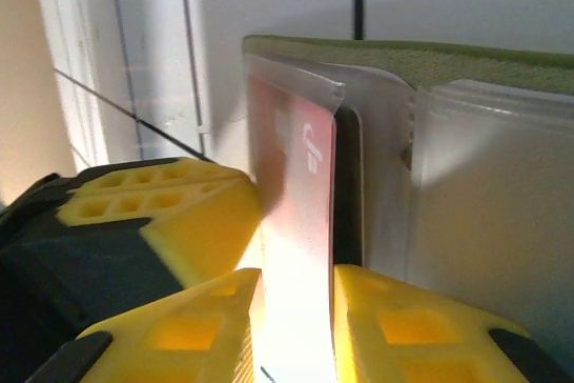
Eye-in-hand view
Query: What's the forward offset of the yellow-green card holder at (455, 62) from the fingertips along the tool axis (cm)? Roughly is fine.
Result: 1
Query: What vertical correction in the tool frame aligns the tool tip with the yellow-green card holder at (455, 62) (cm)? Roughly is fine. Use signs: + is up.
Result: 5
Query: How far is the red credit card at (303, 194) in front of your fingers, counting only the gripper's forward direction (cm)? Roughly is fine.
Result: 3
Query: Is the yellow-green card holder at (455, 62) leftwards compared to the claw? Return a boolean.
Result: false
